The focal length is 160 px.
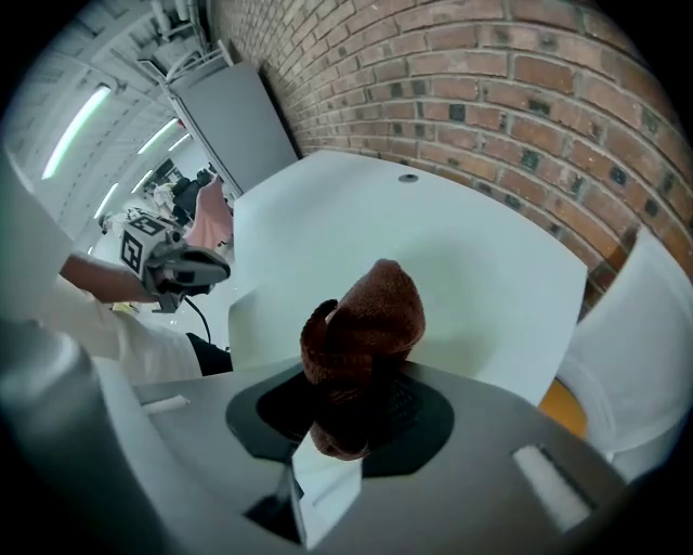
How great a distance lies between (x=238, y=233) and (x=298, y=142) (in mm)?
1022

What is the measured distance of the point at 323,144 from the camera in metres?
0.801

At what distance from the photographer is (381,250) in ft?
0.948

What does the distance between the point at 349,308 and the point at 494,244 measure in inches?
12.20

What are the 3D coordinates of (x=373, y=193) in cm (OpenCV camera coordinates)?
(7.5, -21.4, 40.6)

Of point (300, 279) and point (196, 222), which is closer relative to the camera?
point (300, 279)

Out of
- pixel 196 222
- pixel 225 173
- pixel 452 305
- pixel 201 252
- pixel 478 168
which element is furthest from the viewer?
pixel 196 222

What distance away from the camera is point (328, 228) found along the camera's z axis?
0.369 meters

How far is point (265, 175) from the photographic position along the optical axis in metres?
1.024

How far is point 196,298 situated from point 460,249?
8.593 ft

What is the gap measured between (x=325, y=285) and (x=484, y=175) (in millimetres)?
454

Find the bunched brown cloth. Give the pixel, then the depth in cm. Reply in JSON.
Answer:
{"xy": [367, 325], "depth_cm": 8.2}

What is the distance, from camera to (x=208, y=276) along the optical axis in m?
0.210

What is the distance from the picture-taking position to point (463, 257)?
23.5cm

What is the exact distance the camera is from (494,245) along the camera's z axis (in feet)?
0.748

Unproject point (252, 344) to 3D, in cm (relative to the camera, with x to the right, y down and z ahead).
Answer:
(-12.3, 9.5, 19.2)

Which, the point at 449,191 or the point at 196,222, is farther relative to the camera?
the point at 196,222

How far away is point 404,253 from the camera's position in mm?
272
